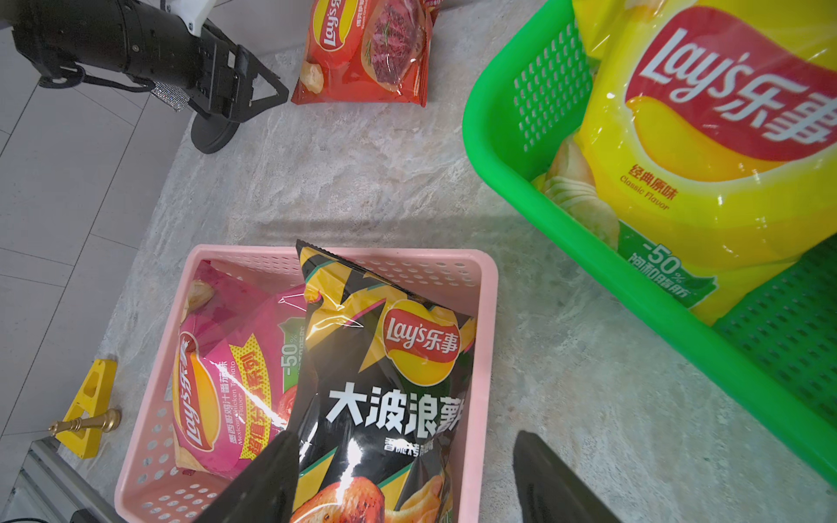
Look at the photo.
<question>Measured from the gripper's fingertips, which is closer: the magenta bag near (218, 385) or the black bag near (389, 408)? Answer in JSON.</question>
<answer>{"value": "black bag"}</answer>
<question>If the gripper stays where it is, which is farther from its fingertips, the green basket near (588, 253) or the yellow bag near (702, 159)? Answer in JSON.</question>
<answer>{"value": "yellow bag"}</answer>
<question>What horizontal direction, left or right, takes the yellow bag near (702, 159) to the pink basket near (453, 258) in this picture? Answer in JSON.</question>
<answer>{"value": "left"}</answer>
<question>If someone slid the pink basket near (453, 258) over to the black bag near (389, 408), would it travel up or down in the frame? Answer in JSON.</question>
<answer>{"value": "down"}</answer>
